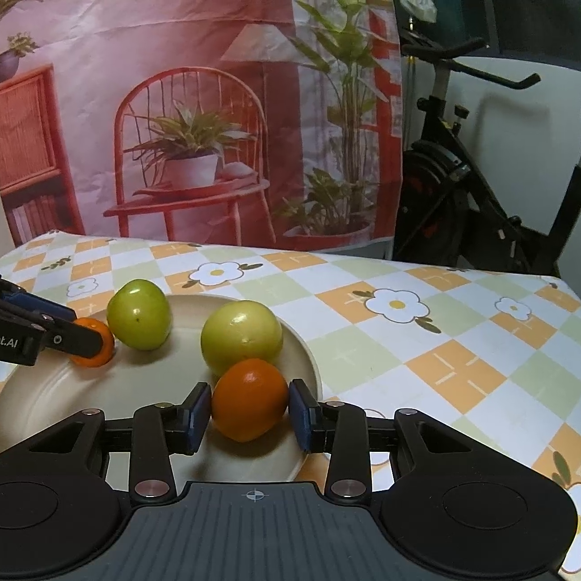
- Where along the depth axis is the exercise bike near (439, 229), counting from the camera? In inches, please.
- 40.4 in
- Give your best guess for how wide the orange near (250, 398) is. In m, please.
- 0.037 m
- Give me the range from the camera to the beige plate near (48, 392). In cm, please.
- 19.5 cm
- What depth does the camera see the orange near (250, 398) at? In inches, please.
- 5.2 in
